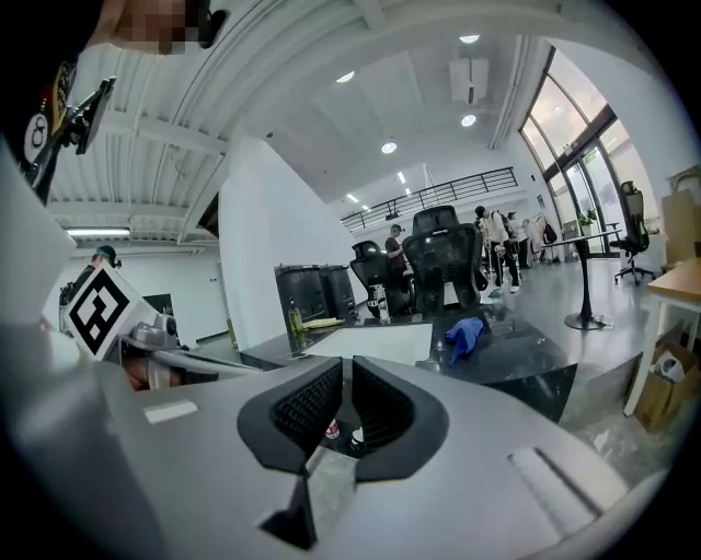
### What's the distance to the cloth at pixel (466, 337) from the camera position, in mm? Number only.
311

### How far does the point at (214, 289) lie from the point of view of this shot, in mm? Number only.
3561

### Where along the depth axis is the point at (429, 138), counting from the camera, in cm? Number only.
445.9

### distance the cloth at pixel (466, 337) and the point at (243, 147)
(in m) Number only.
1.948

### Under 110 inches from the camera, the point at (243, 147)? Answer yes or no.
yes

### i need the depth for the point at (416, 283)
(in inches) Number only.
47.0

